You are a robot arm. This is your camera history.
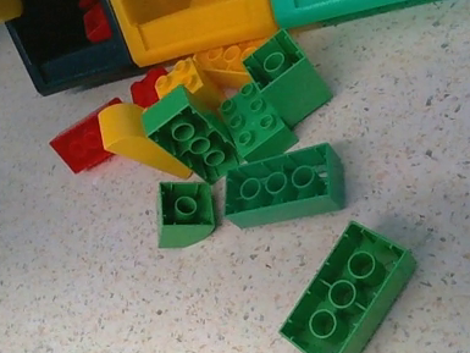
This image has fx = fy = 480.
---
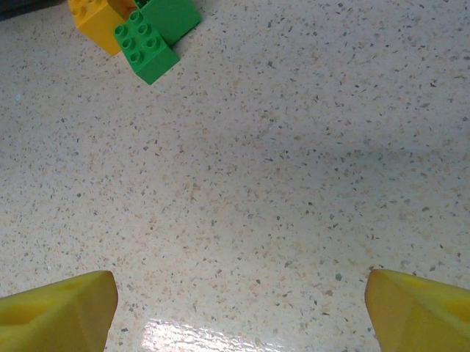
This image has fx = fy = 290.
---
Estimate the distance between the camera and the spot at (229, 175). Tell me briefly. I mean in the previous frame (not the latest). The depth is 11.0 inches.
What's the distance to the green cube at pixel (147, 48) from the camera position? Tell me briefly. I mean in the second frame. About 8.2 inches.
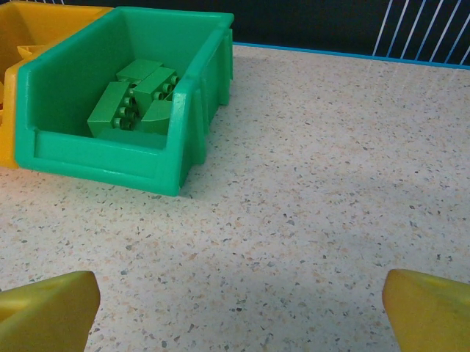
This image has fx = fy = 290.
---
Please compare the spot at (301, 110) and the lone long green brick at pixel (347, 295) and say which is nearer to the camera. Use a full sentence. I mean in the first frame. The lone long green brick at pixel (347, 295) is closer to the camera.
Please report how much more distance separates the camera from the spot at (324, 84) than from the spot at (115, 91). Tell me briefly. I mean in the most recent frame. The gap is 2.9 inches.
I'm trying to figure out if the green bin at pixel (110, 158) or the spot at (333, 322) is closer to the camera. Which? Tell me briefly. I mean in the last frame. I'd say the spot at (333, 322).
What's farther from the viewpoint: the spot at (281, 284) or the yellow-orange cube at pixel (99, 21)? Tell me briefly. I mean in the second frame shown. The yellow-orange cube at pixel (99, 21) lies farther out.
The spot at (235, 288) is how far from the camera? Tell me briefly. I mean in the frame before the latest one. About 7.0 inches from the camera.
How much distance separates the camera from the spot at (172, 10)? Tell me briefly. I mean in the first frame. About 15.4 inches from the camera.
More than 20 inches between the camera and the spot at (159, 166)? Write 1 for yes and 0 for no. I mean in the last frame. 0
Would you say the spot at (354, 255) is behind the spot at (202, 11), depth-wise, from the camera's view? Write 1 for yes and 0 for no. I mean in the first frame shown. 0
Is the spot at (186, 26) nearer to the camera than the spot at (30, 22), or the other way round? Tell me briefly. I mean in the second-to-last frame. The closer one is the spot at (186, 26).
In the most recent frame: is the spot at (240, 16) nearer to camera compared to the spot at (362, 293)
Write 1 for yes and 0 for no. 0
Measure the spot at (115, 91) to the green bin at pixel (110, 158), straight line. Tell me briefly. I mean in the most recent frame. The distance is about 3.6 inches.
